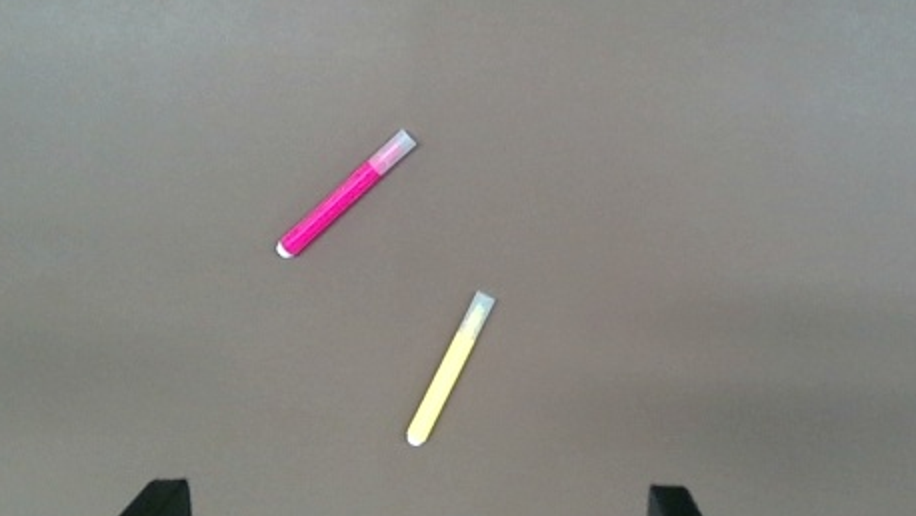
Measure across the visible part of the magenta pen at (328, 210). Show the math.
Actual span ~ 13.4 cm
Endpoints: (279, 255), (409, 137)
Apparent span = sqrt((409 - 279)**2 + (255 - 137)**2) = 176 px
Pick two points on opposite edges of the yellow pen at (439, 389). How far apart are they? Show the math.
Actual span ~ 13.4 cm
Endpoints: (413, 445), (486, 294)
Apparent span = sqrt((486 - 413)**2 + (445 - 294)**2) = 168 px
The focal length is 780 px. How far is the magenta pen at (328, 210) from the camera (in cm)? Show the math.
Distance from the camera = focal length * actual span / apparent span = 780 * 13.4 / 176 = 59.4 cm
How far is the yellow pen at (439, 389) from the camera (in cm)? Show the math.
Distance from the camera = focal length * actual span / apparent span = 780 * 13.4 / 168 = 62.2 cm
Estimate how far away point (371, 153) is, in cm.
58.5
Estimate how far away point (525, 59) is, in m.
0.574
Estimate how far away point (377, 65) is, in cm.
57.6
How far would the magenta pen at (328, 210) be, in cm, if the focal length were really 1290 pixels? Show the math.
Distance from the camera = focal length * actual span / apparent span = 1290 * 13.4 / 176 = 98.2 cm
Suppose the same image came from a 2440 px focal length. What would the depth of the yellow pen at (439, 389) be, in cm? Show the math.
Distance from the camera = focal length * actual span / apparent span = 2440 * 13.4 / 168 = 194.6 cm
